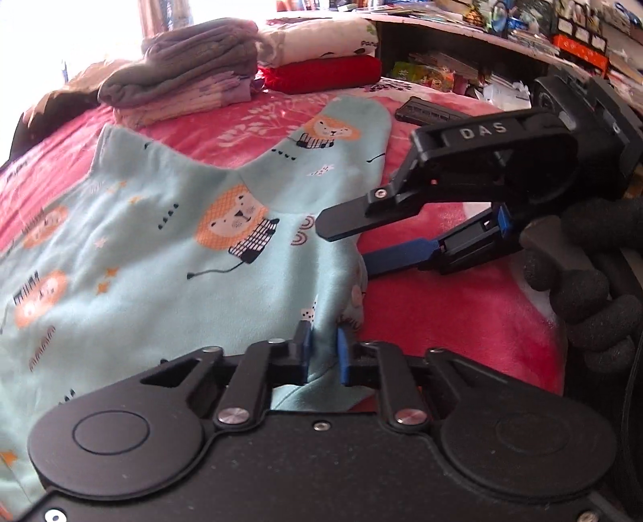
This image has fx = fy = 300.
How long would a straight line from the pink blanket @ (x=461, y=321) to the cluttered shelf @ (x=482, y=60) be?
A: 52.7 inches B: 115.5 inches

A

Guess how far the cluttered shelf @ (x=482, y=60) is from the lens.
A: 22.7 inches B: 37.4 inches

B

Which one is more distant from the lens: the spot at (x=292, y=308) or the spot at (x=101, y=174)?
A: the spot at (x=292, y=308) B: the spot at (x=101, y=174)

B

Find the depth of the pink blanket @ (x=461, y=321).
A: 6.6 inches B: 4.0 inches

A

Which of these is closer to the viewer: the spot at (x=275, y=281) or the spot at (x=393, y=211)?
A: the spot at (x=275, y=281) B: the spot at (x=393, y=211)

B

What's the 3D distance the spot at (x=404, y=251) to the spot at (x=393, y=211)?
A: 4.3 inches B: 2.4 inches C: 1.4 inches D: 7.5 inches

B

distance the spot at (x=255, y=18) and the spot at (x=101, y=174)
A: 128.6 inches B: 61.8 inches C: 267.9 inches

B

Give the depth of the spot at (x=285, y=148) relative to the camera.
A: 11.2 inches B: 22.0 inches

A

